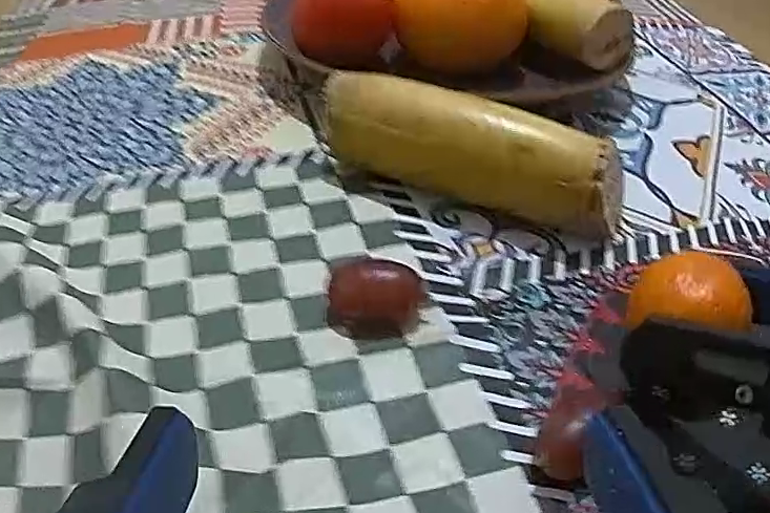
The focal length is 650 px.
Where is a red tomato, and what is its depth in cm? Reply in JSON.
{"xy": [341, 9], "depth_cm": 26.9}
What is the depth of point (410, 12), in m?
0.276
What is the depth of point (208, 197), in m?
0.236
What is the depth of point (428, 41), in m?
0.276
